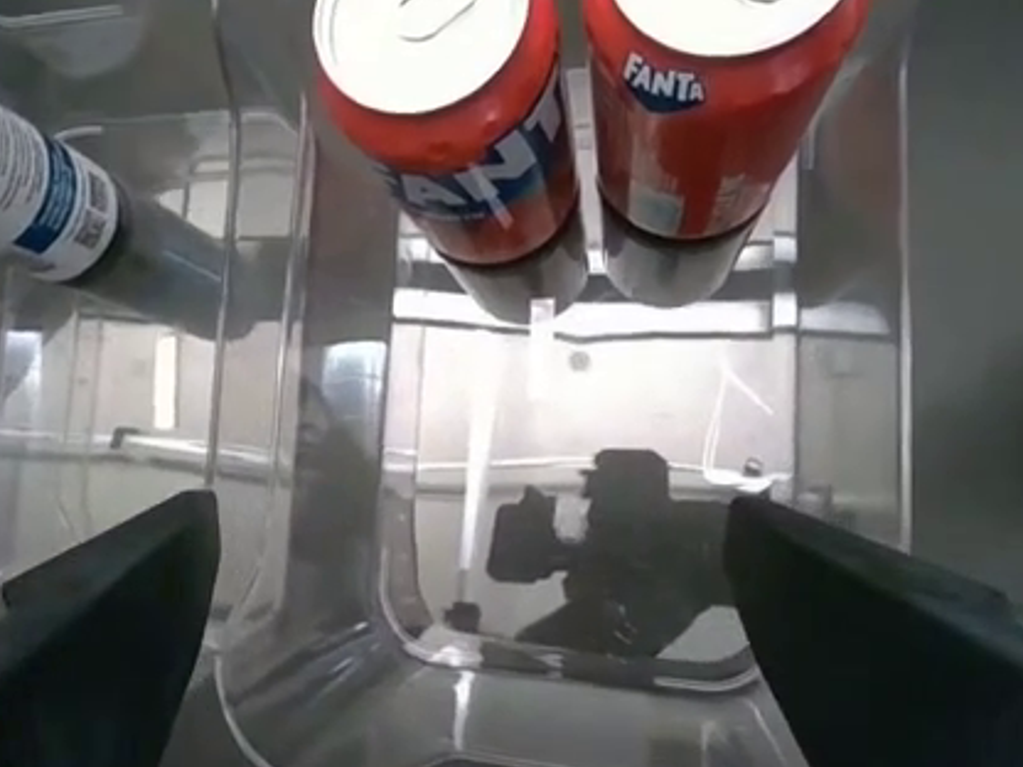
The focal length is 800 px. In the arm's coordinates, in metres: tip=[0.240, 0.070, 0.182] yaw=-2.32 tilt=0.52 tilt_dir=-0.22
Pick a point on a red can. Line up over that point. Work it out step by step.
Red can: at (436, 23)
Going straight down, the gripper lands at: (573, 471)
Error right in the picture: about -0.022 m
Error up in the picture: about 0.113 m
Picture right, in the arm's axes = (cos(yaw), sin(yaw)) = (cos(-2.32), sin(-2.32)) = (-0.681, -0.732)
Picture up, in the arm's axes = (-sin(yaw), cos(yaw)) = (0.732, -0.681)
Move = error right * picture right + error up * picture up = -0.022 * (-0.681, -0.732) + 0.113 * (0.732, -0.681) = (0.098, -0.061) m
New position = tip + move = (0.240, 0.070) + (0.098, -0.061) = (0.338, 0.009) m
Distance to move = sqrt(0.098^2 + (-0.061)^2) = 0.115 m
Already lined up (within 0.02 m)? 0.115 >= 0.02, so no
